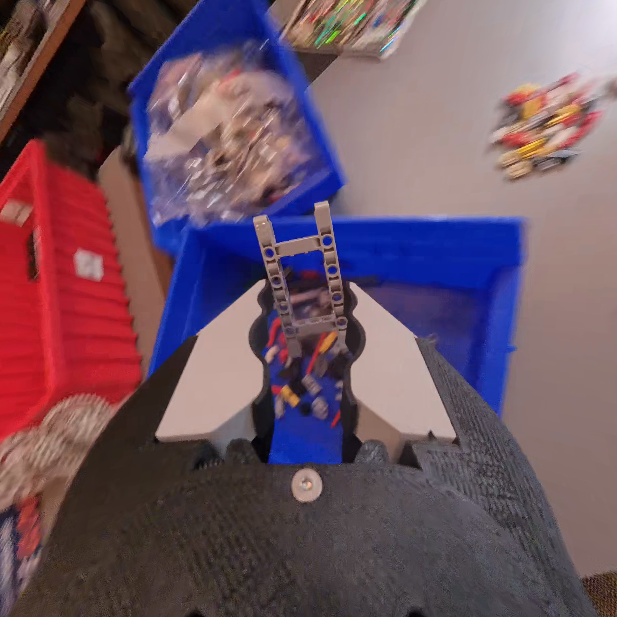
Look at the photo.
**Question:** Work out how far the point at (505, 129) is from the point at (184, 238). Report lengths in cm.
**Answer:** 32.7 cm.

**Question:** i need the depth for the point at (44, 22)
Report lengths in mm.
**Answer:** 1064 mm.

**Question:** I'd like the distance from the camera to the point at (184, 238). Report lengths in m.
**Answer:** 0.266 m.

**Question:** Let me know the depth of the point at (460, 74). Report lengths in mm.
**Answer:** 271 mm.

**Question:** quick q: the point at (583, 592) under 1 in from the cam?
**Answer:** No.

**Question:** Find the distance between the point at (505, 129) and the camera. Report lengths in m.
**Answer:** 0.242 m.

